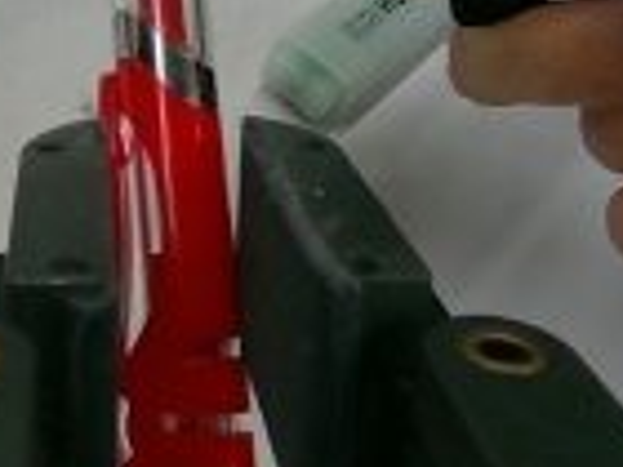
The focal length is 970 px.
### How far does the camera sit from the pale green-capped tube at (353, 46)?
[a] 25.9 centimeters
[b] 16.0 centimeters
a

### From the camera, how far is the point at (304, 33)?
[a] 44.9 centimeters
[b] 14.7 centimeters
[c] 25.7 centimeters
c

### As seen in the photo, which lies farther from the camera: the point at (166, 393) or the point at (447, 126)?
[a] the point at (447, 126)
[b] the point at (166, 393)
a

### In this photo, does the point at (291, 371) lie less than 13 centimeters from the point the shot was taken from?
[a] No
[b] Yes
b

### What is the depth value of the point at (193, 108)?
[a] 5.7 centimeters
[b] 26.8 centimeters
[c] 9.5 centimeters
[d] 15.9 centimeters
c

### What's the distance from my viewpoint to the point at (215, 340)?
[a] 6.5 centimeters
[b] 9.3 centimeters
b

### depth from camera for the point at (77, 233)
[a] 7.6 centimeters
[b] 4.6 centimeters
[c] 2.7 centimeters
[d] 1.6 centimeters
a

